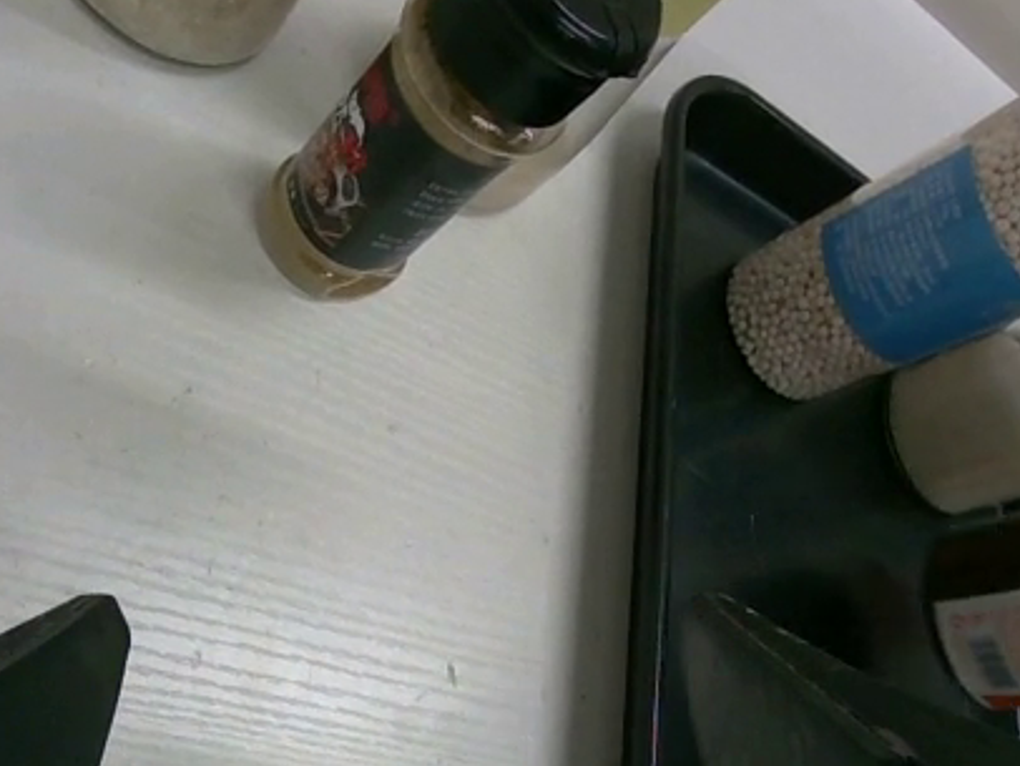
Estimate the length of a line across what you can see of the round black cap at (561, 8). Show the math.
Physical span ≈ 4.3 cm
Edges: (428, 8), (659, 8)
Span in pixels = 659 - 428 = 231 px
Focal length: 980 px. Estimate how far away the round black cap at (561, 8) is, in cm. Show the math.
Distance from the camera = focal length * physical span / span in pixels = 980 * 4.3 / 231 = 18.2 cm
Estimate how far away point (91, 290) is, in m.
0.22
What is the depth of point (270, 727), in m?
0.22
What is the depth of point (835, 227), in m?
0.31
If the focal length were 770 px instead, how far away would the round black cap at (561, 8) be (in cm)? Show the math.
Distance from the camera = focal length * physical span / span in pixels = 770 * 4.3 / 231 = 14.3 cm
